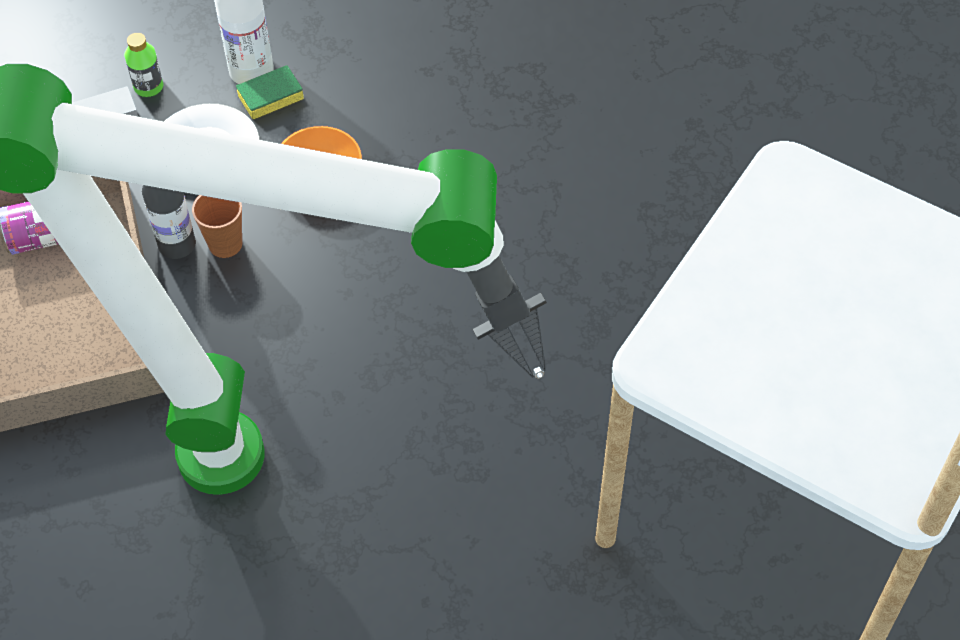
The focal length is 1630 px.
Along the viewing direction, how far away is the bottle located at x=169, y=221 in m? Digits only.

2.47

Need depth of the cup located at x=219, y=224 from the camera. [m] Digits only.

2.56

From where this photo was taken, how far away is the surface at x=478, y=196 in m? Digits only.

1.86

